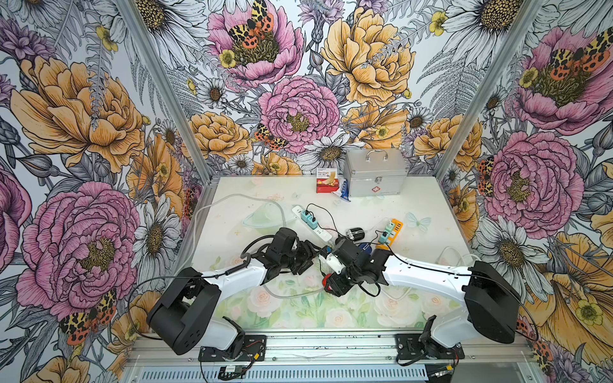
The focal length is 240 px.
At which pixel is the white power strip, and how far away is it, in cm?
(298, 210), 108.1 cm
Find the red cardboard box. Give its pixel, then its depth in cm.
(327, 181), 116.6 cm
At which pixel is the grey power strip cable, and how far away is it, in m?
(233, 196), 1.164 m
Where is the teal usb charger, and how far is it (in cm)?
(308, 219), 98.8 cm
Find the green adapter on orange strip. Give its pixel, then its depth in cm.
(383, 237), 93.2 cm
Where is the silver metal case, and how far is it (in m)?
(367, 172), 1.081 m
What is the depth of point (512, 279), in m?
0.825
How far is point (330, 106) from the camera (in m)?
0.987
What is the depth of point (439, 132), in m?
1.084
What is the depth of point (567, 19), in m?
0.638
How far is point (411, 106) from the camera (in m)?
0.987
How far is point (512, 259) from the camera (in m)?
0.822
